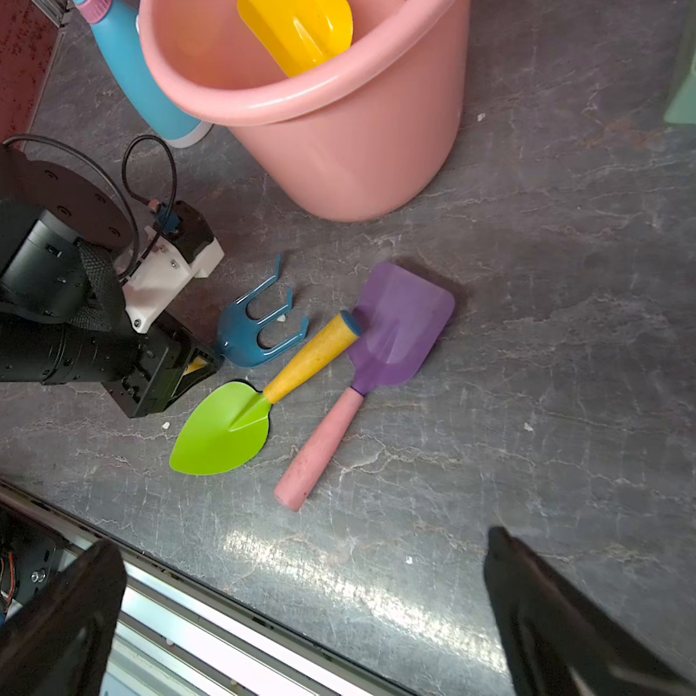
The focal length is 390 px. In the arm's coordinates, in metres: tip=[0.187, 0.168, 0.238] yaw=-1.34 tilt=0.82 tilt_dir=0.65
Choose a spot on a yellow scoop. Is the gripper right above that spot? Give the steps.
Yellow scoop: pixel (304, 30)
Spot straight below the gripper: (420, 491)
Offset right in the image: about -0.055 m
Offset up in the image: about 0.338 m
Image right, in the arm's axes = (cos(yaw), sin(yaw)) = (cos(-1.34), sin(-1.34)) = (0.229, -0.973)
Image up, in the arm's axes = (-sin(yaw), cos(yaw)) = (0.973, 0.229)
Move = offset right * image right + offset up * image up = -0.055 * (0.229, -0.973) + 0.338 * (0.973, 0.229) = (0.316, 0.131) m
New position = tip + move = (0.187, 0.168) + (0.316, 0.131) = (0.503, 0.299) m
Distance to move = sqrt(0.316^2 + 0.131^2) = 0.342 m
Lined up (within 0.02 m)? 0.342 >= 0.02, so no
